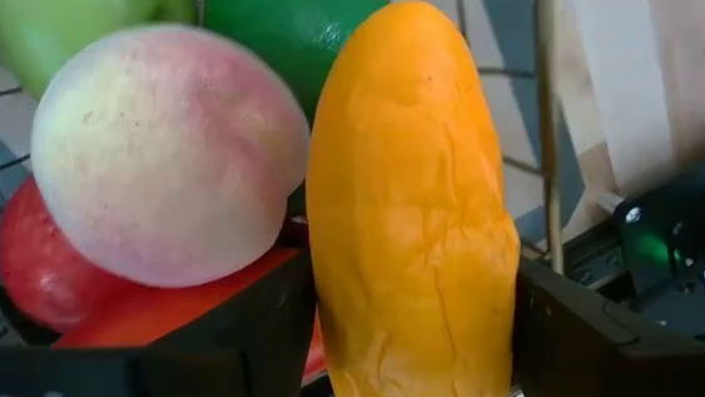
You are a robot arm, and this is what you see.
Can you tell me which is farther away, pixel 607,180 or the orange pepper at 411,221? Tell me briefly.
Comparing the orange pepper at 411,221 and pixel 607,180, the more distant object is pixel 607,180.

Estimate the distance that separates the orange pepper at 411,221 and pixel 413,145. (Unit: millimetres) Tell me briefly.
The vector from the orange pepper at 411,221 to pixel 413,145 has a length of 14 mm.

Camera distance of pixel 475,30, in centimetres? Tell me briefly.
Pixel 475,30 is at a depth of 22.0 cm.

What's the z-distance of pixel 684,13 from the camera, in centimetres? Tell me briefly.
The distance from the camera to pixel 684,13 is 23.4 cm.

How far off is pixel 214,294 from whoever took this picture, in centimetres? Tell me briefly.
Pixel 214,294 appears at a camera distance of 13.3 cm.

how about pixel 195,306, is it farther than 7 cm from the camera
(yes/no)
yes

